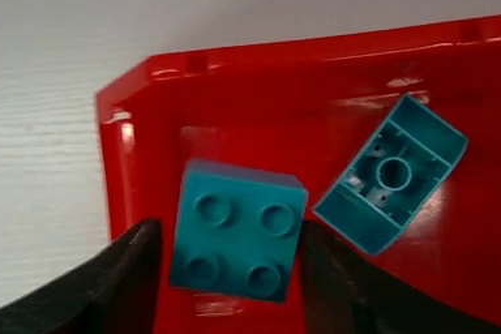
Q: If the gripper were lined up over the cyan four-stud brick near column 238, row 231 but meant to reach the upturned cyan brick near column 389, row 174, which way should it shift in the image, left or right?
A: right
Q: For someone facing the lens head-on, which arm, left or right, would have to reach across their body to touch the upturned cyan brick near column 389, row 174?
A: right
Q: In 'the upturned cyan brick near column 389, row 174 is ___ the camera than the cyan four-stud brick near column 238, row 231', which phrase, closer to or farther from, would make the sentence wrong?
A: closer to
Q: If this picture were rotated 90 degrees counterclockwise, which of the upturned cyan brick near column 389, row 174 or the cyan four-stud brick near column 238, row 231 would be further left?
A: the upturned cyan brick
